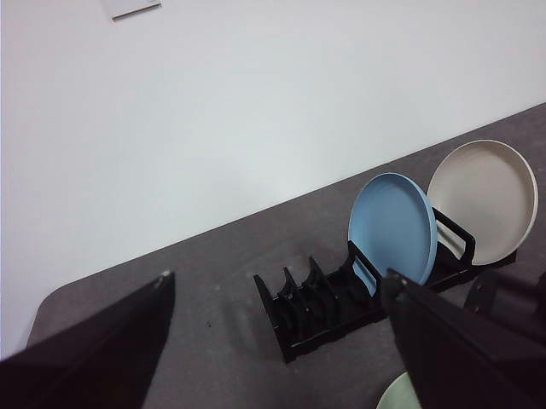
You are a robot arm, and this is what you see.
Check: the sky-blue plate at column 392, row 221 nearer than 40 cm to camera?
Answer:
No
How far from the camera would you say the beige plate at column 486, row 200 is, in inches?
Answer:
24 in.
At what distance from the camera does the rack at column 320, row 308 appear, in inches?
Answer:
24 in, roughly.
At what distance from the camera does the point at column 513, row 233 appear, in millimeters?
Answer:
Approximately 566 mm.
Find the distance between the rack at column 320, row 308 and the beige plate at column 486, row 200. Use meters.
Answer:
It's about 0.31 m.
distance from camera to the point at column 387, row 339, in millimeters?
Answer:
566 mm.
